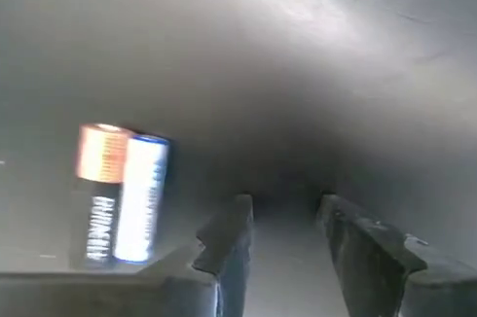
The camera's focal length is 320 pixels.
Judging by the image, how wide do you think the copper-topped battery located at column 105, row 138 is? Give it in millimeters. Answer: roughly 12 millimeters
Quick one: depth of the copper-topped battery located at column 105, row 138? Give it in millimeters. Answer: roughly 87 millimeters
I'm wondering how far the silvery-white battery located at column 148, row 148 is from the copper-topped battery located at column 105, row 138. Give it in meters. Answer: roughly 0.013 meters
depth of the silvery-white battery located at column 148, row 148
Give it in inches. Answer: roughly 3.3 inches
